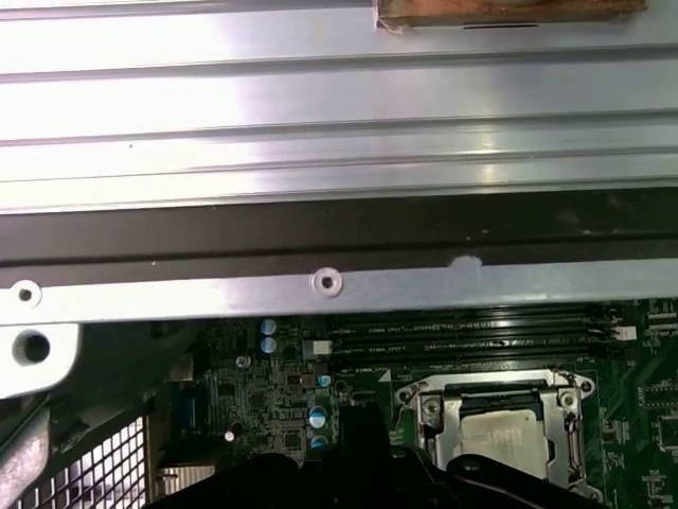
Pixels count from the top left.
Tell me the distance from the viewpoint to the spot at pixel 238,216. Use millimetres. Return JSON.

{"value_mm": 68}

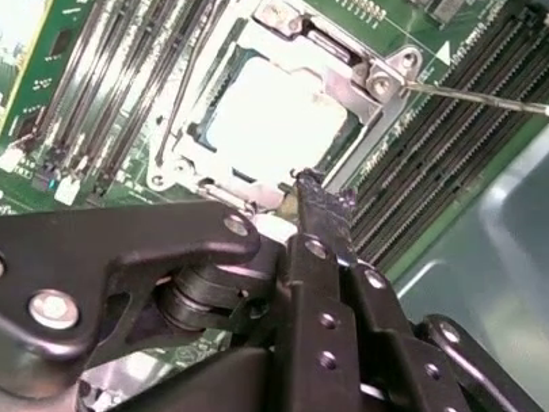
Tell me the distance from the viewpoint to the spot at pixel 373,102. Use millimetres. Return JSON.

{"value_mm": 204}

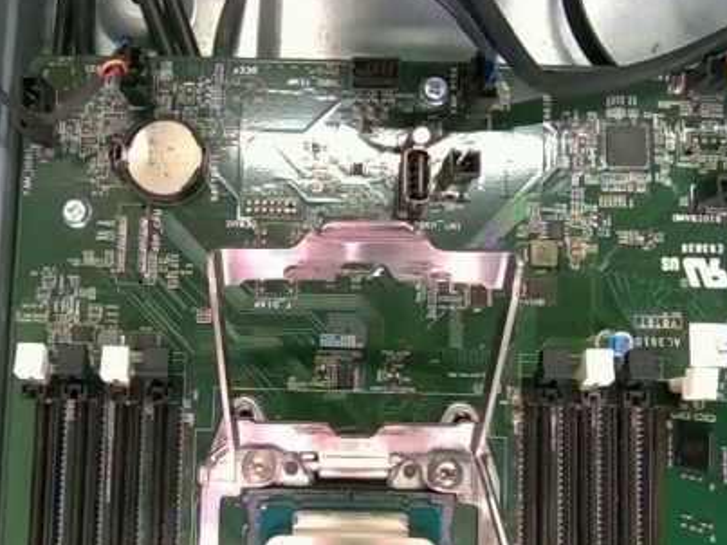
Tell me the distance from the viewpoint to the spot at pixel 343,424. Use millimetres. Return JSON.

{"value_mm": 182}

